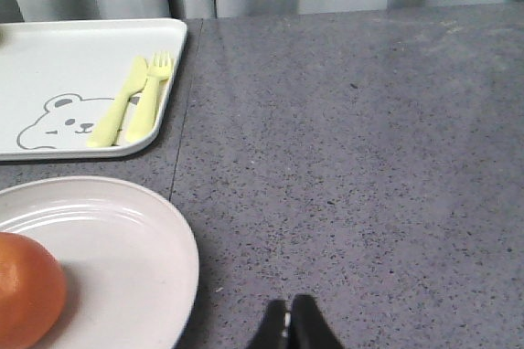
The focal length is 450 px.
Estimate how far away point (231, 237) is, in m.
0.33
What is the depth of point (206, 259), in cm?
31.1
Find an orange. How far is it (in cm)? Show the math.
Location: (31, 278)
Endpoints: (32, 239), (32, 344)
Size in the image = 344 − 239 = 105 px
Actual size ≈ 5.8 cm
Distance = focal length × actual size ÷ size in the image = 450 × 5.8 ÷ 105 = 24.9 cm
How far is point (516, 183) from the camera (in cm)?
36.1
